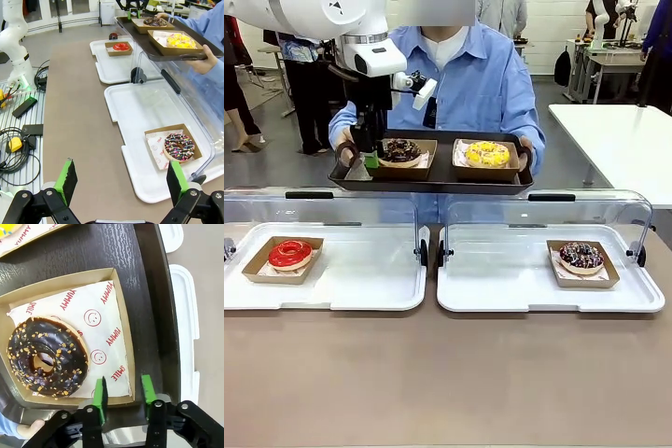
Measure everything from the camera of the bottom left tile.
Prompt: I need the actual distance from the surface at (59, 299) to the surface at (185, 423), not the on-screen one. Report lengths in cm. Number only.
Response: 15.0

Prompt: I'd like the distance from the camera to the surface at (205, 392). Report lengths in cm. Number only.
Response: 45.9

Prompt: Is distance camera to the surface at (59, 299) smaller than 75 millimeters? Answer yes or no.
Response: No

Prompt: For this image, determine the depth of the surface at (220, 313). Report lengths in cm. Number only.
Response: 36.6

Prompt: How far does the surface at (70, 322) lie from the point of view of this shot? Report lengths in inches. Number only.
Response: 6.3

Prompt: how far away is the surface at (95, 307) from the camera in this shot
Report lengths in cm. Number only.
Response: 15.6

